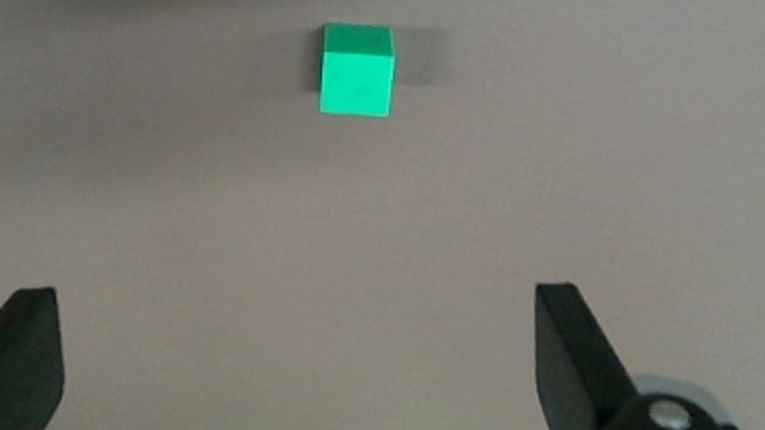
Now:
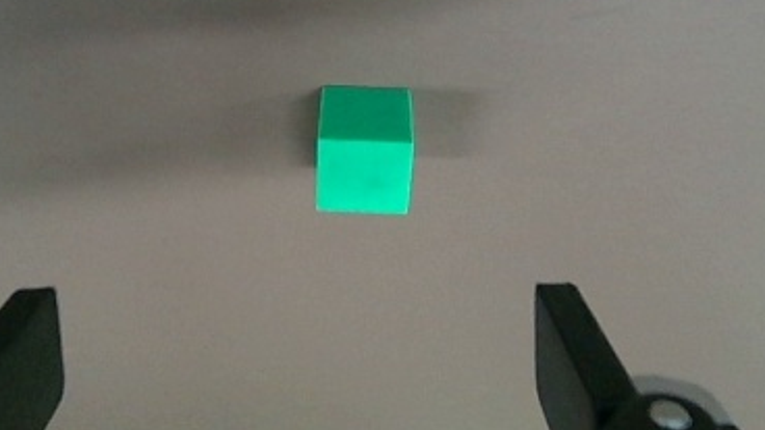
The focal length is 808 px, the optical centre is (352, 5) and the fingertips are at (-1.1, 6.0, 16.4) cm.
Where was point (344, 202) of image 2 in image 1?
[340, 104]
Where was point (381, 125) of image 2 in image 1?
[370, 46]
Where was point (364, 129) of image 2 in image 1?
[357, 48]
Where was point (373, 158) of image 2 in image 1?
[363, 70]
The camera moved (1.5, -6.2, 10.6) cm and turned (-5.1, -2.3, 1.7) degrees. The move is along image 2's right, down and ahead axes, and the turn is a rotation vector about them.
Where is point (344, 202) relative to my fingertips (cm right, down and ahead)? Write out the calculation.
In image 1: (340, 104)
Lens distortion: small
With the camera's turn undone = (340, 104) rotated by (5.1, 2.3, -1.7) degrees = (374, 31)
Parallax in y = 31 - 202 = -171 px
Pixels from centre = 31 - 5 = 26 px
Depth = (focal length * move down - pixels from centre * move ahead) / parallax = (808 * (-6.2) - 26 * 10.6) / (-171) = (-5009.6 - 275.6) / (-171) = -5285.2 / (-171) = 30.9 cm
Right of the camera = (x - centre x) * depth / focal length = (344 - 352) * 30.9 / 808 = -0.3 cm
Down from the camera = (y - centre y) * depth / focal length = (202 - 5) * 30.9 / 808 = 7.5 cm
From the fingertips = (right, down, depth) - fingertips = (-0.3, 7.5, 30.9) - (-1.1, 6.0, 16.4) = (0.8, 1.5, 14.5) cm
Between the fingers? no
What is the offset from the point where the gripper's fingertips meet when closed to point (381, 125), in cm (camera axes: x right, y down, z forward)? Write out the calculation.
In image 1: (370, 46)
Lens distortion: small
With the camera's turn undone = (370, 46) rotated by (5.1, 2.3, -1.7) degrees = (403, -27)
Parallax in y = -27 - 125 = -152 px
Pixels from centre = -27 - 5 = -32 px
Depth = (focal length * move down - pixels from centre * move ahead) / parallax = (808 * (-6.2) - (-32) * 10.6) / (-152) = (-5009.6 - (-339.2)) / (-152) = -4670.4 / (-152) = 30.7 cm
Right of the camera = (x - centre x) * depth / focal length = (381 - 352) * 30.7 / 808 = 1.1 cm
Down from the camera = (y - centre y) * depth / focal length = (125 - 5) * 30.7 / 808 = 4.6 cm
From the fingertips = (right, down, depth) - fingertips = (1.1, 4.6, 30.7) - (-1.1, 6.0, 16.4) = (2.2, -1.4, 14.3) cm
Between the fingers? no
